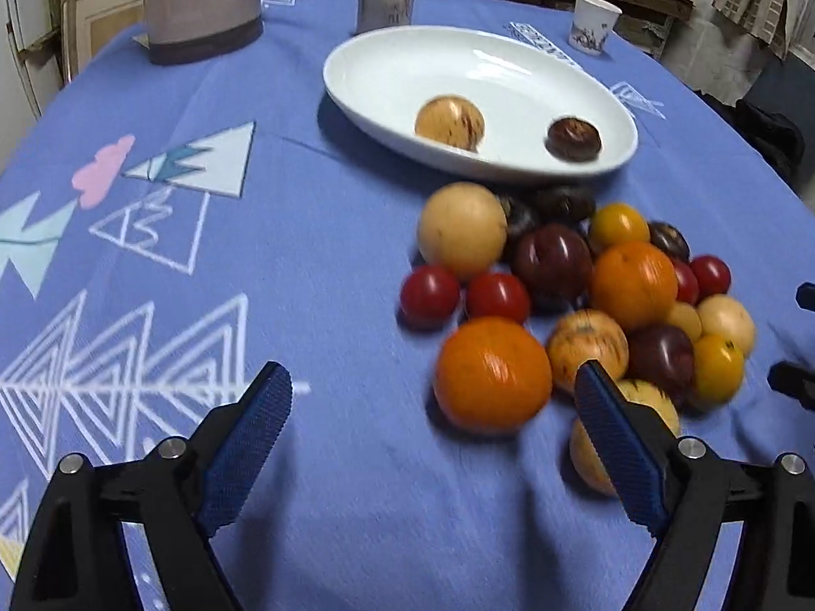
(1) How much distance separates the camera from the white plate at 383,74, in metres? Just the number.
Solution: 0.328
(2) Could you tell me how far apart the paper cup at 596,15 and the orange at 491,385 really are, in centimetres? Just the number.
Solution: 55.2
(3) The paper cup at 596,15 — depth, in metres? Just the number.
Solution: 0.462
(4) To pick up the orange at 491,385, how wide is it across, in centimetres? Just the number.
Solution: 4.4
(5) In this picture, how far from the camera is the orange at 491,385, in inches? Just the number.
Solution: 5.2
